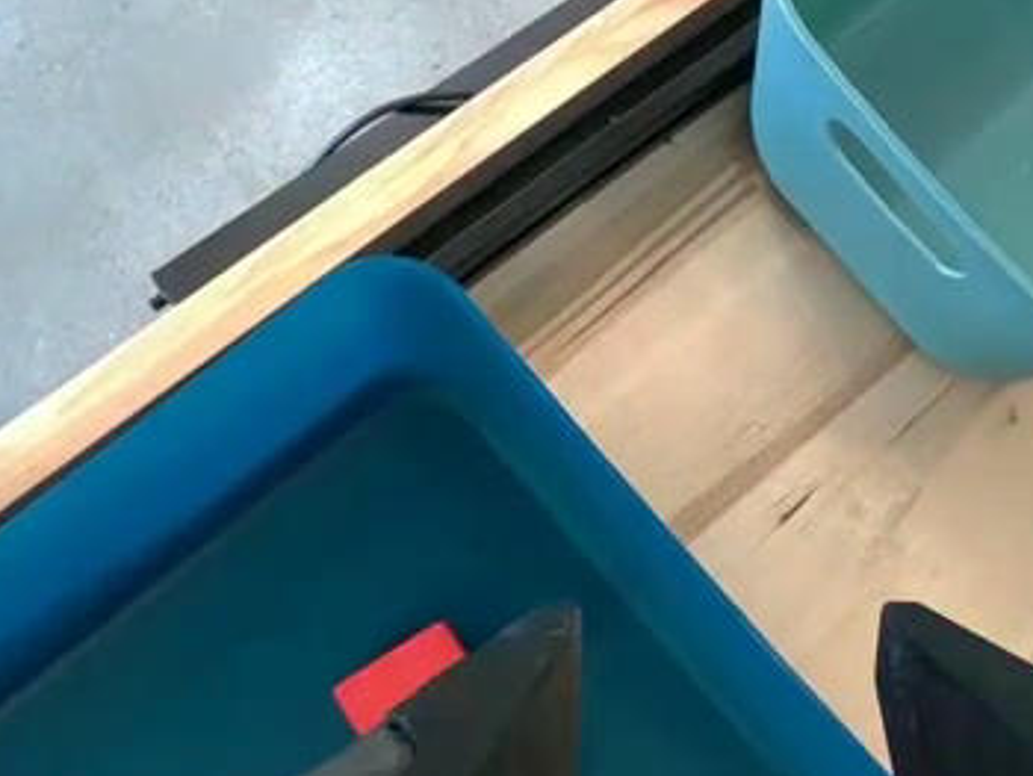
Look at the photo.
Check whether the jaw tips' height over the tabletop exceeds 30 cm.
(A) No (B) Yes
(A) No
